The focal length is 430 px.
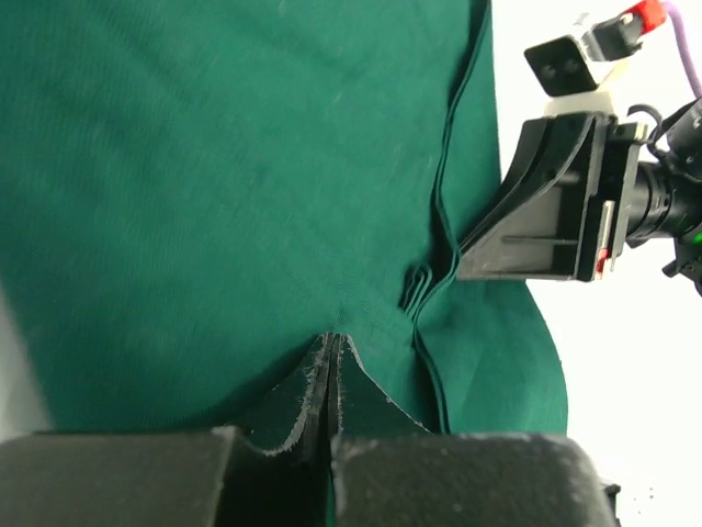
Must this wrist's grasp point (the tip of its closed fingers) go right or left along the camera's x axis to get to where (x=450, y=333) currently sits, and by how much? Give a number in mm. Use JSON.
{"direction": "right", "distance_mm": 54}

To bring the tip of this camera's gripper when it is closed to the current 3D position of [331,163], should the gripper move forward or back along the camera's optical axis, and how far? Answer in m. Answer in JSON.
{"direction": "forward", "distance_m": 0.020}

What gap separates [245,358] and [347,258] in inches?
2.29

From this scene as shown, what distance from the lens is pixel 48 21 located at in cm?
9.4

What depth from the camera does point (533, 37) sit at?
0.370 m

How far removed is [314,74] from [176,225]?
8.4 cm

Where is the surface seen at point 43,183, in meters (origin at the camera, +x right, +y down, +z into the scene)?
(-0.072, -0.019, 0.096)

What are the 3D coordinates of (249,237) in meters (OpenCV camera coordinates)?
(-0.034, -0.009, 0.135)

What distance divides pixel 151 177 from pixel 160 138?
0.036 feet

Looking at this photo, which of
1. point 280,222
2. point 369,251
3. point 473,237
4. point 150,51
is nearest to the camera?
point 150,51

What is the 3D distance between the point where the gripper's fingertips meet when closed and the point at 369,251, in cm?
4.7

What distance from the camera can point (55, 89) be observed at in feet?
0.318

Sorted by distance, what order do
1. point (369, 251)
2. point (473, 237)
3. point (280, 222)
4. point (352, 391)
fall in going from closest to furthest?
point (352, 391) → point (280, 222) → point (369, 251) → point (473, 237)

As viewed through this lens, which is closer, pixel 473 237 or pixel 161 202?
pixel 161 202

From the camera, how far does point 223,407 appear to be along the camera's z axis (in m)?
0.123

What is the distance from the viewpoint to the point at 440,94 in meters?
0.234

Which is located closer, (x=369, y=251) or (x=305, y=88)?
(x=305, y=88)

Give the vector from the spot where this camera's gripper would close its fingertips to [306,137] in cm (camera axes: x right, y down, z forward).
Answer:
(-1.1, -7.2, 1.0)

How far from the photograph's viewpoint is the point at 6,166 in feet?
0.303

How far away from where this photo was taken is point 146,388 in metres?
0.110

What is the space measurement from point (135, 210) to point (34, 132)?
0.086 feet

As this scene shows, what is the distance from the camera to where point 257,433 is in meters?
0.070

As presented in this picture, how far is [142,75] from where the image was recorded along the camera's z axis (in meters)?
0.111

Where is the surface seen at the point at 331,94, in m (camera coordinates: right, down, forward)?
(-0.011, -0.069, 0.171)

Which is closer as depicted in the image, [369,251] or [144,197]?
[144,197]

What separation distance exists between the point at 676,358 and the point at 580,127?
0.672 meters

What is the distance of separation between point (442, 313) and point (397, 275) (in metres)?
0.043
